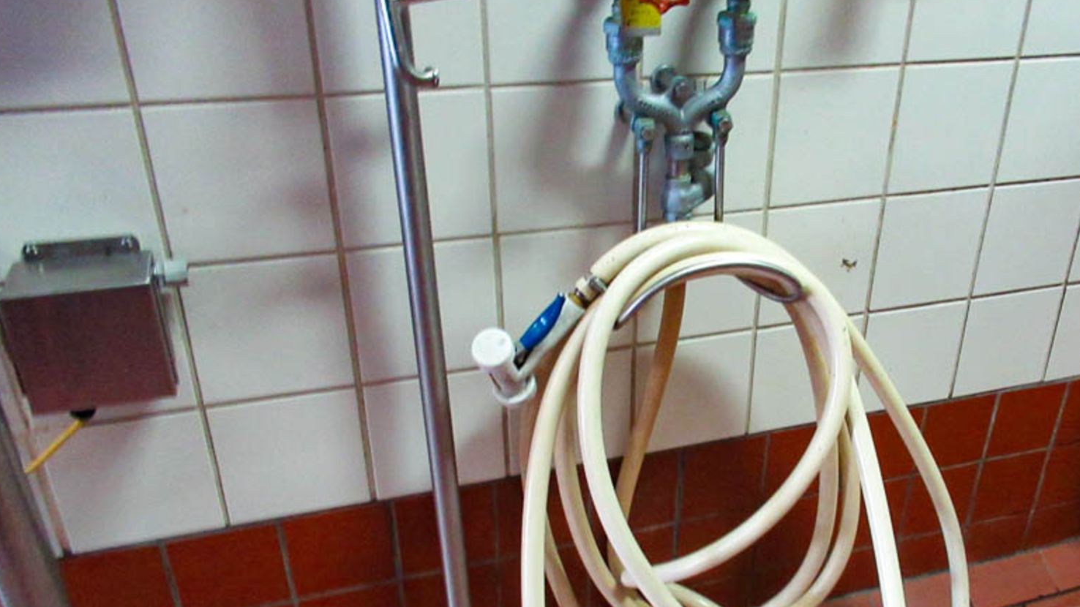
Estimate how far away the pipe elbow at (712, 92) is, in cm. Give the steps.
Edges: (745, 57), (687, 127)
Real size: about 10.5 cm
Size in pixels = sqrt((745 - 687)^2 + (127 - 57)^2) = 91 px
Focal length: about 980 px
Depth = focal length * real size / size in pixels = 980 * 10.5 / 91 = 113.1 cm
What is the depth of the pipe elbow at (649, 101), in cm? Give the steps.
Edges: (615, 88), (694, 88)
Real size: about 9.0 cm
Size in pixels = 694 - 615 = 79 px
Depth = focal length * real size / size in pixels = 980 * 9.0 / 79 = 111.6 cm
